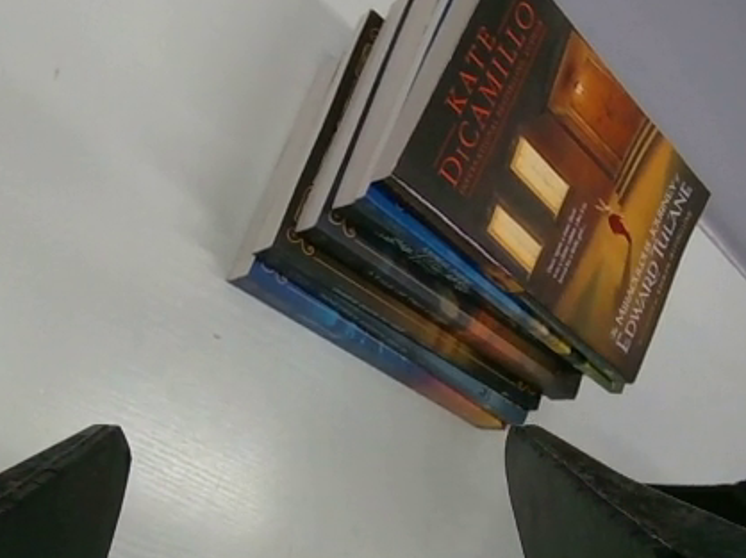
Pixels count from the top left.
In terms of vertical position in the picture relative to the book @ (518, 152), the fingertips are further down.
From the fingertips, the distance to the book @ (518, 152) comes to 22.8cm.
